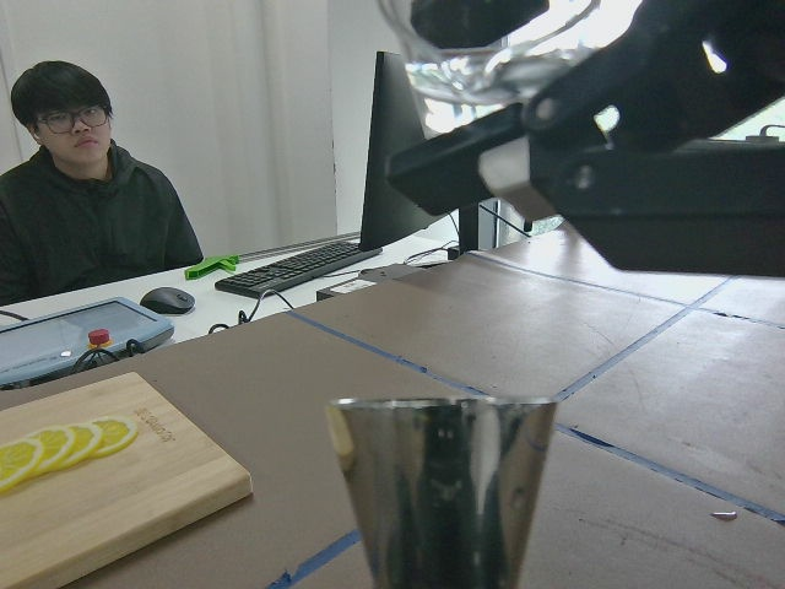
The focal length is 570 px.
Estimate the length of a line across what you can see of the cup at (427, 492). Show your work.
Physical size: about 4.4 cm
Edge pixels: (348, 492), (539, 492)
Size in pixels = 539 - 348 = 191 px
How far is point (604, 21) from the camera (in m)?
0.12
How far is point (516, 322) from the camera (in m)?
0.75
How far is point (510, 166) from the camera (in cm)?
12.2
